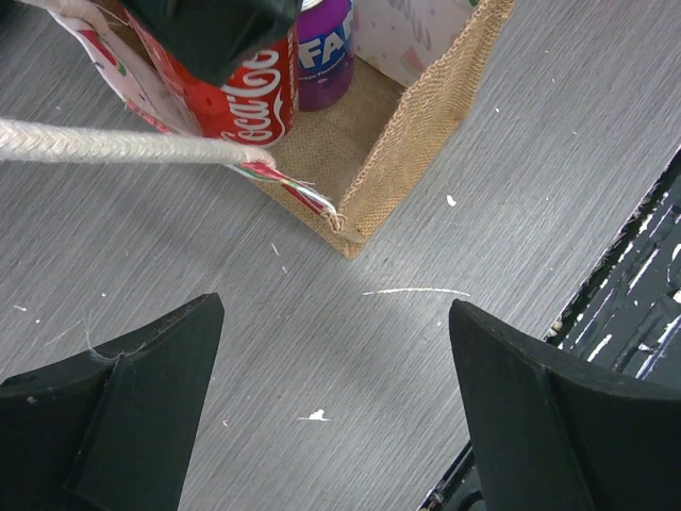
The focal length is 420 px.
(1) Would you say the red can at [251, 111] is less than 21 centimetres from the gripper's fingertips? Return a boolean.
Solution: true
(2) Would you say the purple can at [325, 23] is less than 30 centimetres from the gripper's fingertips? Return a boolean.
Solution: true
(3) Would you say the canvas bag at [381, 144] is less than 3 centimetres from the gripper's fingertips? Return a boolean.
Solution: false
